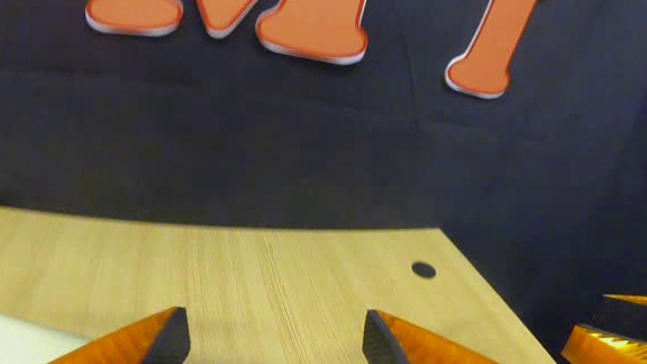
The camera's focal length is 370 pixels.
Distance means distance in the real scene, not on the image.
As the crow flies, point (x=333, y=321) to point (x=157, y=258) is 0.24 meters.
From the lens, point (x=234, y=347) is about 0.33 meters away.
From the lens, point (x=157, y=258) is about 0.42 meters away.
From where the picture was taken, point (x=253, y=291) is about 0.41 meters away.
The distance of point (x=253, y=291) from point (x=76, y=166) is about 0.31 meters.
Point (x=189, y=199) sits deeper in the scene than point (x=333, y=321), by 0.07 meters.
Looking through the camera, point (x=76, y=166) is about 0.41 meters away.
